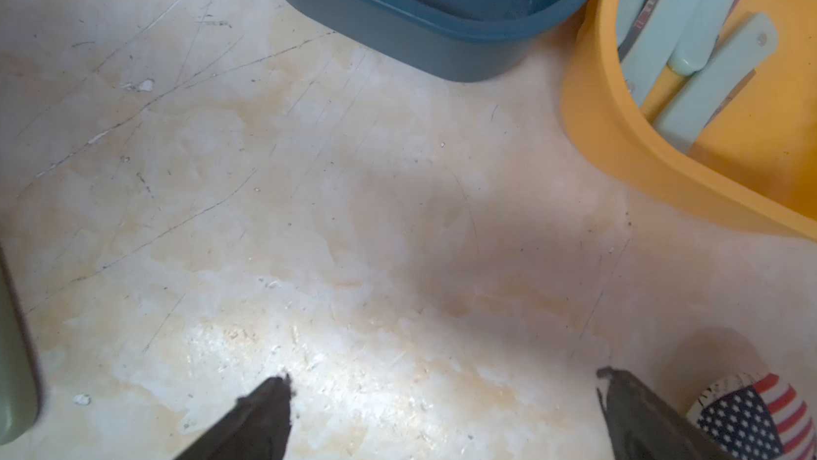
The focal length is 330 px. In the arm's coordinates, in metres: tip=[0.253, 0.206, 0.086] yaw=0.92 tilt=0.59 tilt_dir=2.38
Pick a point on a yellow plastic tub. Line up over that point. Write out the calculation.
Yellow plastic tub: at (800, 164)
Spot straight below the gripper: (433, 339)
Error right in the image: about 0.206 m
Error up in the image: about 0.089 m
Image right, in the arm's axes = (cos(yaw), sin(yaw)) = (cos(0.92), sin(0.92)) = (0.606, 0.796)
Image up, in the arm's axes = (-sin(yaw), cos(yaw)) = (-0.796, 0.606)
Move = error right * image right + error up * image up = 0.206 * (0.606, 0.796) + 0.089 * (-0.796, 0.606) = (0.054, 0.218) m
Goal = tip + move = (0.253, 0.206) + (0.054, 0.218) = (0.307, 0.424) m
Distance to move = sqrt(0.054^2 + 0.218^2) = 0.225 m
Lined up before the move (within 0.02 m)? 0.225 >= 0.02, so no
